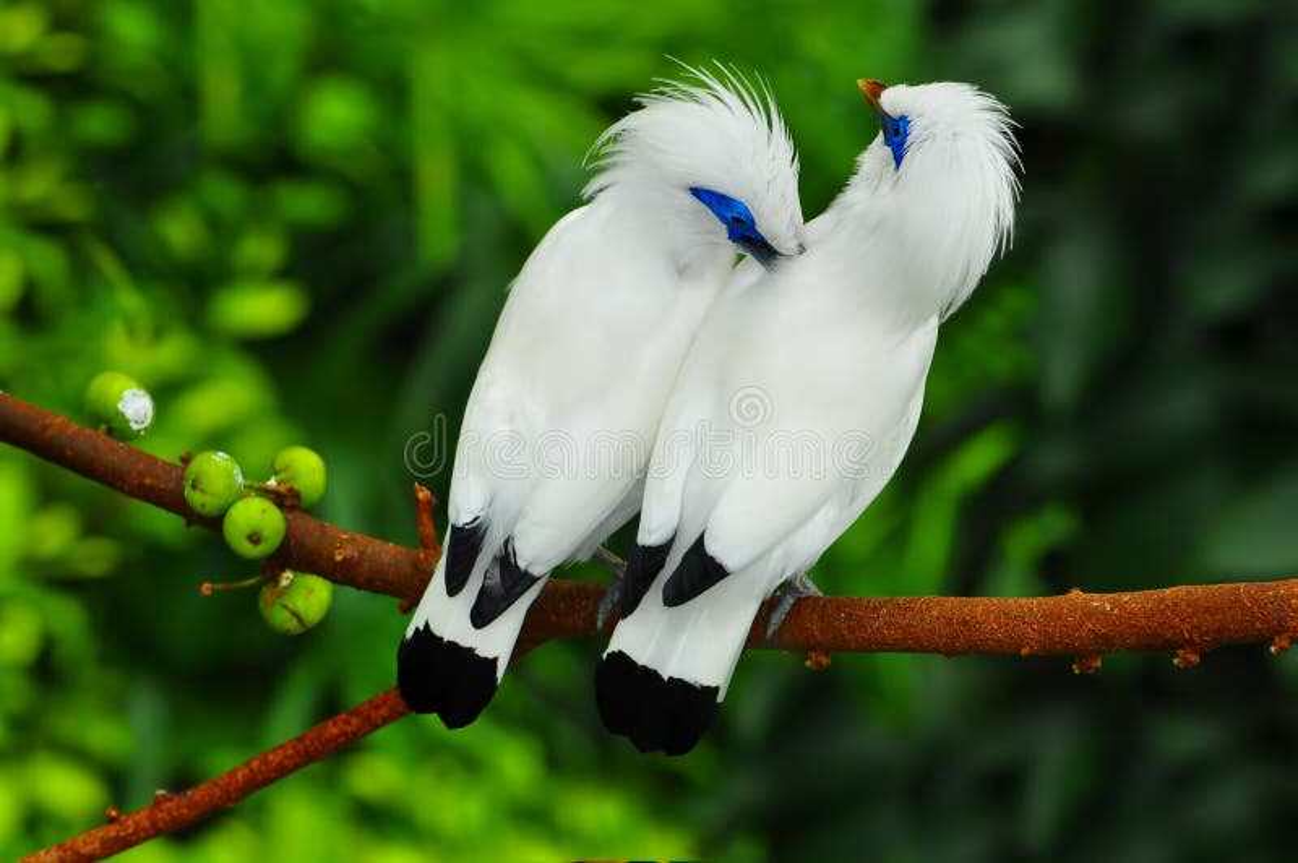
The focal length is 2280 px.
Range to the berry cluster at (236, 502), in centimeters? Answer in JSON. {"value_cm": 69.3}
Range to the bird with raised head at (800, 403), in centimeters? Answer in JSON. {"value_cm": 71.3}
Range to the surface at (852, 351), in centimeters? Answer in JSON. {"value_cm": 72.8}
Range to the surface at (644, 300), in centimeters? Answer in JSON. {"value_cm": 74.9}
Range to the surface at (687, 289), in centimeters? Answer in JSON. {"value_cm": 76.0}
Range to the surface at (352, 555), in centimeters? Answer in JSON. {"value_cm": 71.5}
